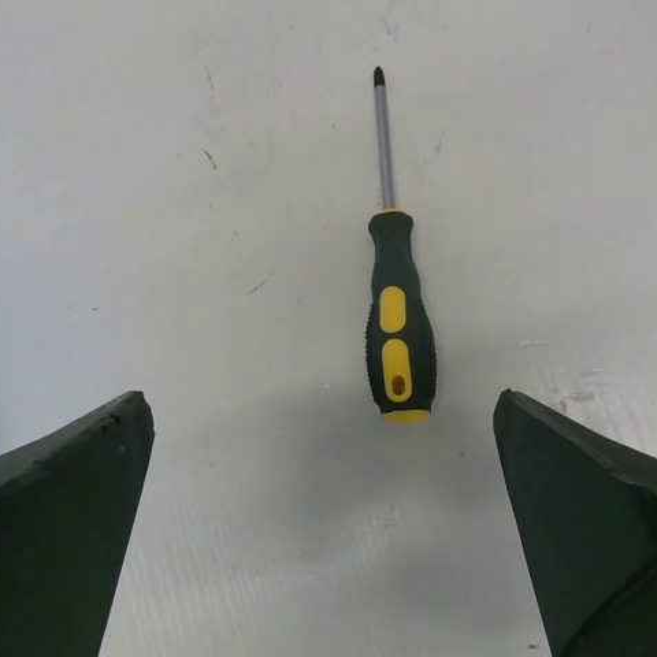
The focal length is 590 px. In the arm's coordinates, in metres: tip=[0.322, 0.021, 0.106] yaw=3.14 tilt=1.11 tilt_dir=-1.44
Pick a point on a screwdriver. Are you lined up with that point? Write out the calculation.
Screwdriver: pixel (400, 336)
Where the gripper would land if lowered straight down: (388, 426)
Error right in the image ≈ 0.010 m
Error up in the image ≈ 0.031 m
Image right, in the arm's axes = (cos(yaw), sin(yaw)) = (cos(3.14), sin(3.14)) = (-1.000, 0.002)
Image up, in the arm's axes = (-sin(yaw), cos(yaw)) = (-0.002, -1.000)
Move = error right × image right + error up × image up = 0.010 × (-1.000, 0.002) + 0.031 × (-0.002, -1.000) = (-0.010, -0.031) m
New position = tip + move = (0.322, 0.021) + (-0.010, -0.031) = (0.312, -0.010) m
Length of the move = √((-0.010)² + (-0.031)²) = 0.033 m
Lined up (within 0.02 m)? 0.033 ≥ 0.02, so no
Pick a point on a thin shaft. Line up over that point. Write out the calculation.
Thin shaft: pixel (379, 78)
Where the gripper would land if lowered straight down: (388, 426)
Error right in the image ≈ 0.001 m
Error up in the image ≈ 0.153 m
Image right, in the arm's axes = (cos(yaw), sin(yaw)) = (cos(3.14), sin(3.14)) = (-1.000, 0.002)
Image up, in the arm's axes = (-sin(yaw), cos(yaw)) = (-0.002, -1.000)
Move = error right × image right + error up × image up = 0.001 × (-1.000, 0.002) + 0.153 × (-0.002, -1.000) = (-0.001, -0.153) m
New position = tip + move = (0.322, 0.021) + (-0.001, -0.153) = (0.321, -0.132) m
Length of the move = √((-0.001)² + (-0.153)²) = 0.153 m
Already lined up (within 0.02 m)? 0.153 ≥ 0.02, so no
